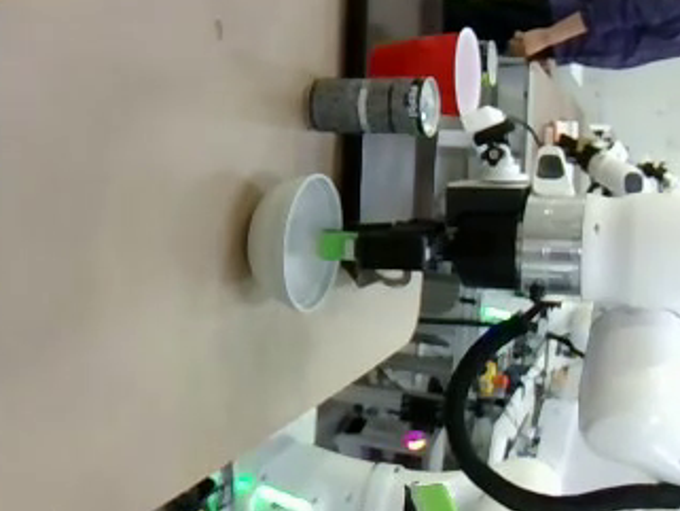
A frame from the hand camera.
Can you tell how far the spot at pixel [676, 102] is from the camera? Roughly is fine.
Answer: around 4.1m
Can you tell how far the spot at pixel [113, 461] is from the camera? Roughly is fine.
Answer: around 0.5m
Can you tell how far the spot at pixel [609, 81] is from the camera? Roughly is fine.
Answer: around 4.3m
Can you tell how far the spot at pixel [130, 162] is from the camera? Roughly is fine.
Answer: around 0.5m
